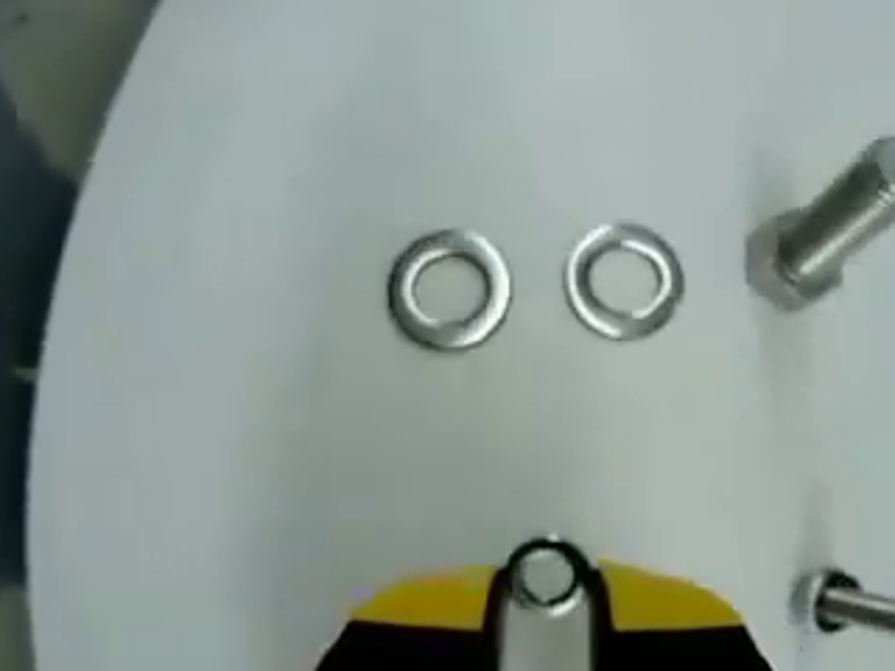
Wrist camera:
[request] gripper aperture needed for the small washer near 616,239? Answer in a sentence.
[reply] To grasp the small washer near 616,239, the gripper must open about 3.5 centimeters.
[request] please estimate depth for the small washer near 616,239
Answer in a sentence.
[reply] The camera is separated from the small washer near 616,239 by 17.8 centimeters.
